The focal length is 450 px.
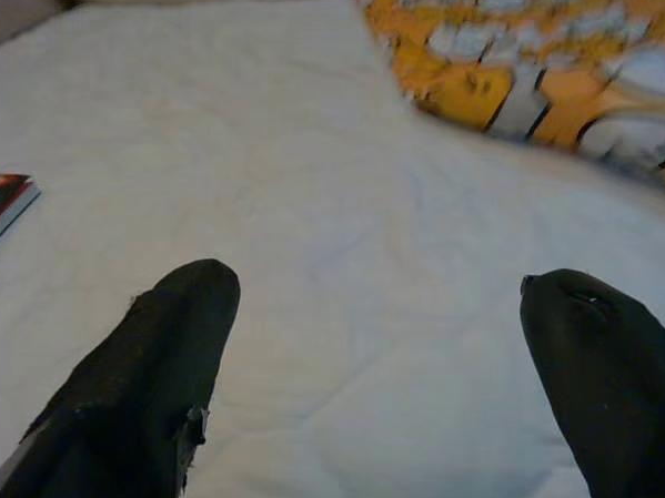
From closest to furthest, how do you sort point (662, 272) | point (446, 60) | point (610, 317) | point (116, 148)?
1. point (610, 317)
2. point (662, 272)
3. point (116, 148)
4. point (446, 60)

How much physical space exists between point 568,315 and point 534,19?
3.065 feet

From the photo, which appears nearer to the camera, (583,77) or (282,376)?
(282,376)

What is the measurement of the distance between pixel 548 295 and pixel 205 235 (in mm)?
359

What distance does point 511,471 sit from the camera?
263 mm

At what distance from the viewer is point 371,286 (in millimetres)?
354

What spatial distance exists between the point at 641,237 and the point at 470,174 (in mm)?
162

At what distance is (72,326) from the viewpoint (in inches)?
13.34

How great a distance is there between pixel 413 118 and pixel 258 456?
437mm

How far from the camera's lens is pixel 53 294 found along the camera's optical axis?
36.4cm

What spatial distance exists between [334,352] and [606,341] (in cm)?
25.0

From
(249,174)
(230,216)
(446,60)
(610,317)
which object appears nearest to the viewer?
(610,317)

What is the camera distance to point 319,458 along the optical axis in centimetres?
27.0

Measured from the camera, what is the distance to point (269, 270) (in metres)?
0.37

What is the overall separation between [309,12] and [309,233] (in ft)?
2.40

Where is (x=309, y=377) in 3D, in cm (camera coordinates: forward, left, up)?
(30.0, 1.5, -8.5)

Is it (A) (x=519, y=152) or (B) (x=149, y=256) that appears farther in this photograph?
(A) (x=519, y=152)

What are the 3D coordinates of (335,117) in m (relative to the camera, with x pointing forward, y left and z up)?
(0.584, -0.004, 0.169)

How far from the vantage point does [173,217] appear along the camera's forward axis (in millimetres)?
435

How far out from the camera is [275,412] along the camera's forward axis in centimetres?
28.7

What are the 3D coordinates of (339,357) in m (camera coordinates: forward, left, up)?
(0.308, -0.004, -0.074)

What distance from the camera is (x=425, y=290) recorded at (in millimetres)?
348
